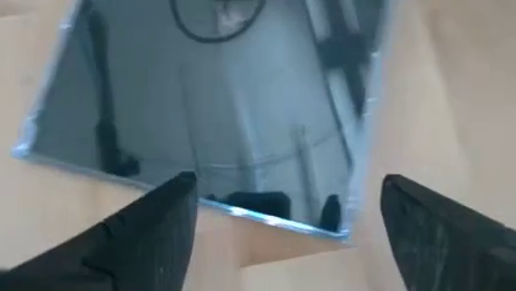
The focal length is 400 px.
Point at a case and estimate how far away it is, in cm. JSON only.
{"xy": [230, 58], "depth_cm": 16.1}
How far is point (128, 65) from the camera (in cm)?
15.9
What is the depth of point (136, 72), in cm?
15.8
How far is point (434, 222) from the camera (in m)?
0.081
